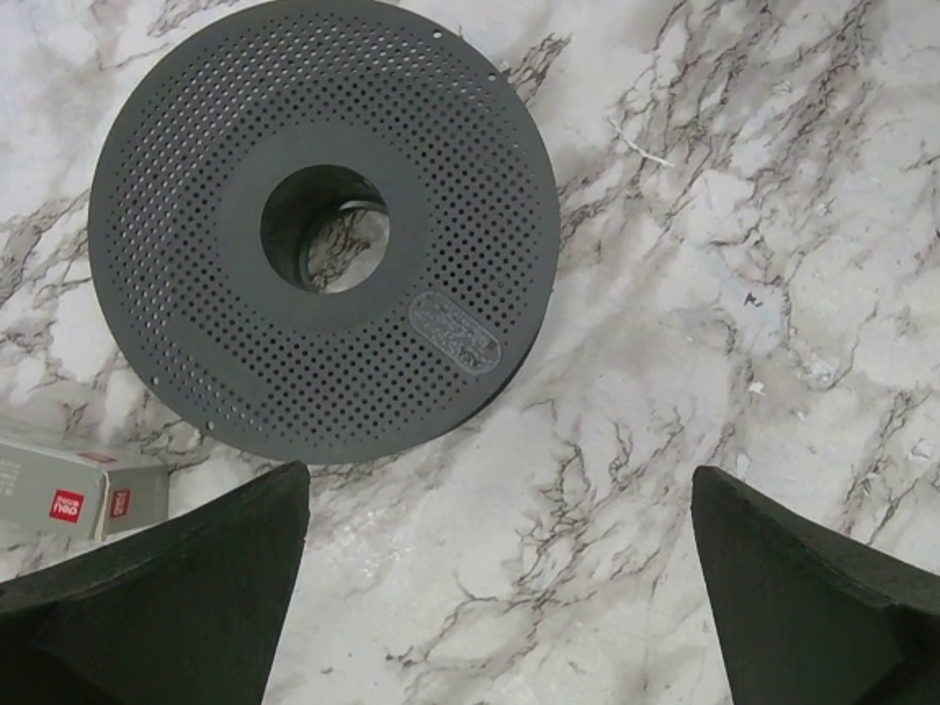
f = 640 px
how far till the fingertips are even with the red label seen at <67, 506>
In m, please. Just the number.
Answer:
0.062
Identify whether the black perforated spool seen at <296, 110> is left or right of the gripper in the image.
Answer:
left
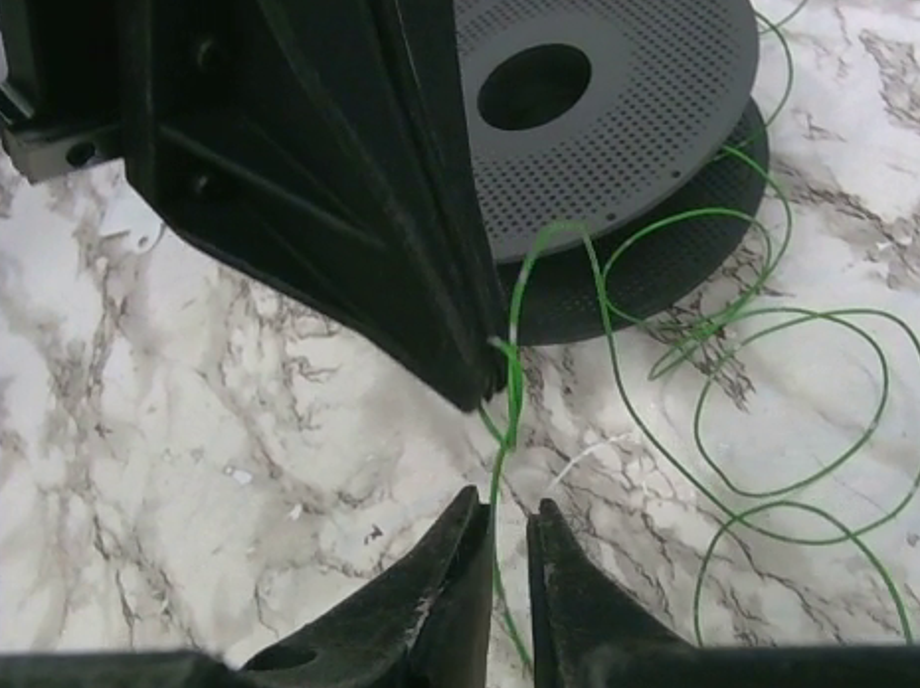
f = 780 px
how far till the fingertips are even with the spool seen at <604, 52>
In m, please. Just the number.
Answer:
0.265
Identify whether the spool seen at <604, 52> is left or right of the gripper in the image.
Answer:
right
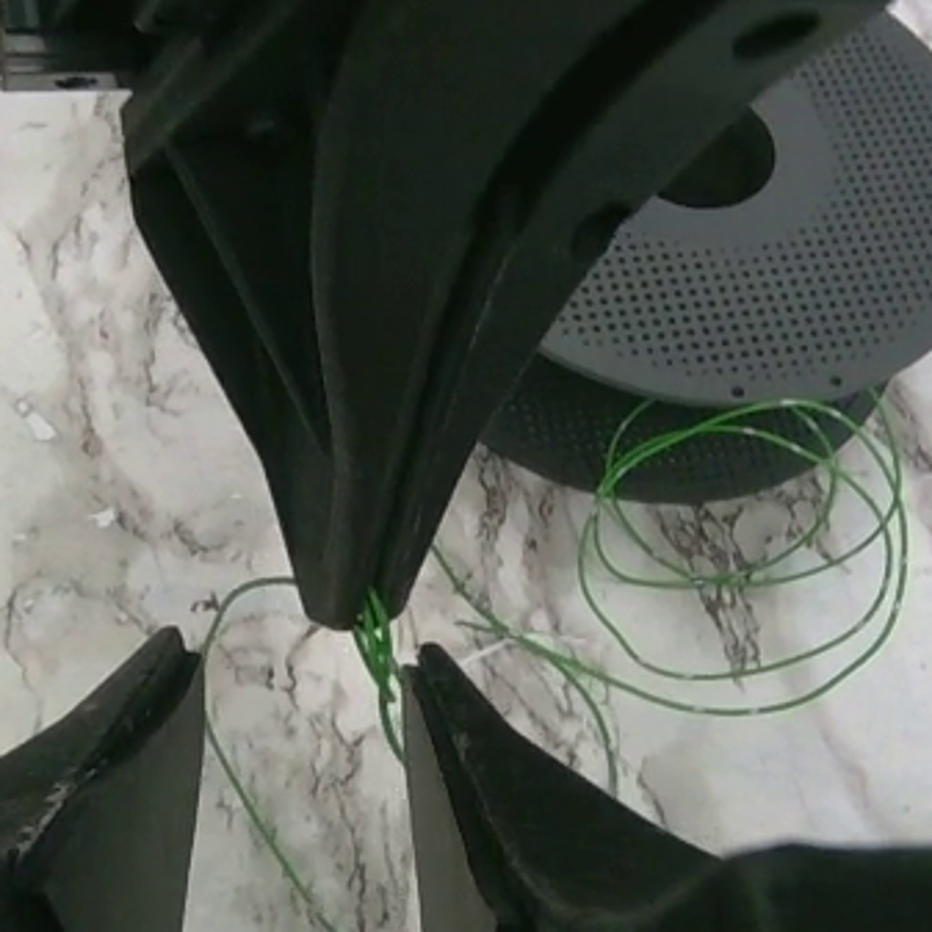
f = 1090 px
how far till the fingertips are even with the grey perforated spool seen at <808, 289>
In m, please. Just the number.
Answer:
0.183
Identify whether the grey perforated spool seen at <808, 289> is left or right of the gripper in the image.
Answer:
right
